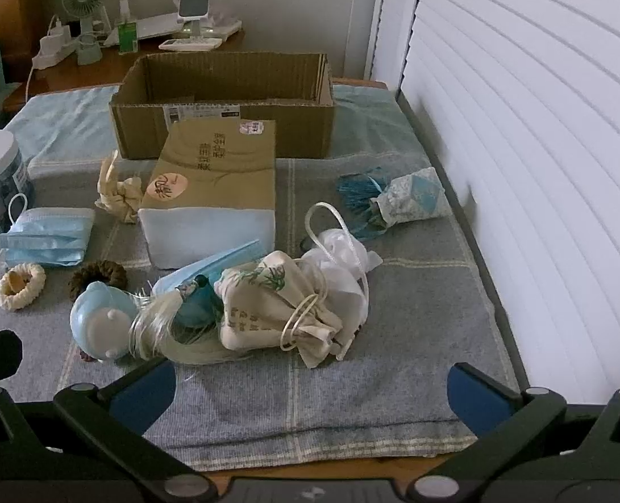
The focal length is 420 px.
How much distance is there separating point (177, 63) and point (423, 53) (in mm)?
321

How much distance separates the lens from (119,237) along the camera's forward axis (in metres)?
0.336

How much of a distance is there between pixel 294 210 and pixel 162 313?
169mm

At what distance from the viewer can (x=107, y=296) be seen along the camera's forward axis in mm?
235

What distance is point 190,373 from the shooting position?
0.250 m

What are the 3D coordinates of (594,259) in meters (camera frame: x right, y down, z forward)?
(0.167, 0.003, 0.208)

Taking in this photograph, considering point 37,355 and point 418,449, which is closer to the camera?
point 418,449

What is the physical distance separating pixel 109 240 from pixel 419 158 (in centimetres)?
32.1

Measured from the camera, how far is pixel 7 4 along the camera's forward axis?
2.180 ft

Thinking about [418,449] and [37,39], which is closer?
[418,449]

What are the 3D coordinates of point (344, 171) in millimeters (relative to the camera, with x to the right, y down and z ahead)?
(34, -79, 414)

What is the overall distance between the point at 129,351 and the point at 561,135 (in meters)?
0.313

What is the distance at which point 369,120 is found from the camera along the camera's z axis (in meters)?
0.494

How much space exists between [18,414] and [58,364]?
0.216m

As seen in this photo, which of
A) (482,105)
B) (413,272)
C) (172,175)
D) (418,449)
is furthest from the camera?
(482,105)

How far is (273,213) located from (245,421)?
135 millimetres

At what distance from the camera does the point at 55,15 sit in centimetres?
76.1

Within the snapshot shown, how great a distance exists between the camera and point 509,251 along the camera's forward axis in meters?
0.312

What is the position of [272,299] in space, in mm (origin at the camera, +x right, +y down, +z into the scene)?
(-22, 28, 246)

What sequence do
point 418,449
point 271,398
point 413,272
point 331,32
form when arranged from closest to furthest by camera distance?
point 418,449 → point 271,398 → point 413,272 → point 331,32

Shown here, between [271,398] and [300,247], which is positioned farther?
[300,247]

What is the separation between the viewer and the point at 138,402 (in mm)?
104

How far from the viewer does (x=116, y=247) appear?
0.326 metres
